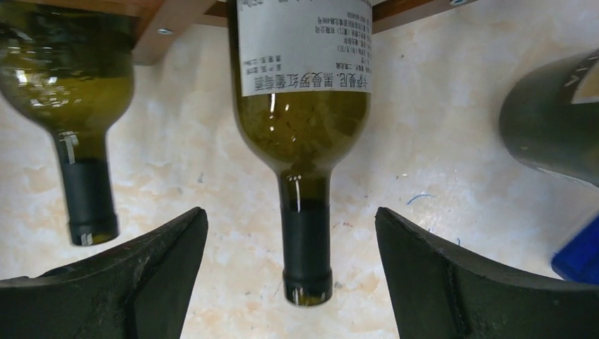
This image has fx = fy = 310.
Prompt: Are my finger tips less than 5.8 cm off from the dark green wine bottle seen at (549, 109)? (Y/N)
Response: N

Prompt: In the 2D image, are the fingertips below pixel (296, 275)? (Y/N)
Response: N.

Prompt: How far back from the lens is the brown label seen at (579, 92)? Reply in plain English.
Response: 13.5 cm or so.

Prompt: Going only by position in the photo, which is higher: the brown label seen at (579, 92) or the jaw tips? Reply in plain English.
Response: In the photo, the brown label seen at (579, 92) appears higher than the jaw tips.

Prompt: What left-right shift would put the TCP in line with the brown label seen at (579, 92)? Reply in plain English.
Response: I'd say 12.9 cm right.

